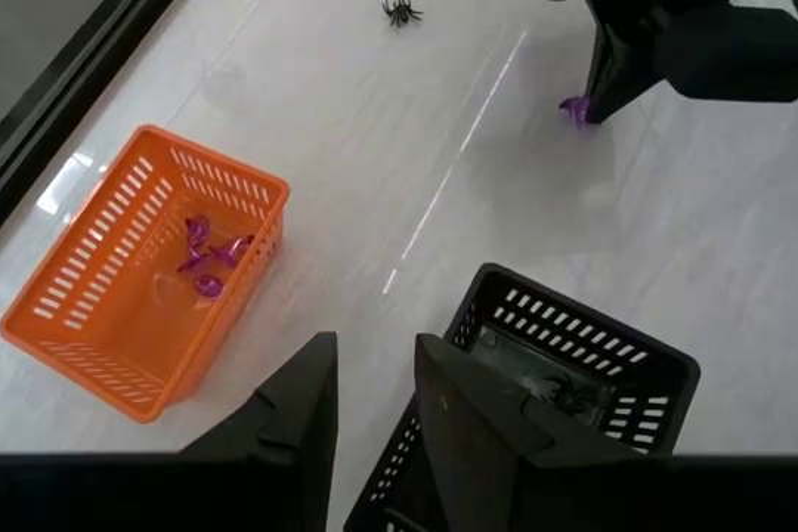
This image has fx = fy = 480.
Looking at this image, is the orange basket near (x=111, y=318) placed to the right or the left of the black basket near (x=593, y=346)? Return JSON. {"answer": "left"}
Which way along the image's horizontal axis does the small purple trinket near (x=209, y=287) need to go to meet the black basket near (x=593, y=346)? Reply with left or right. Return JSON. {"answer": "right"}
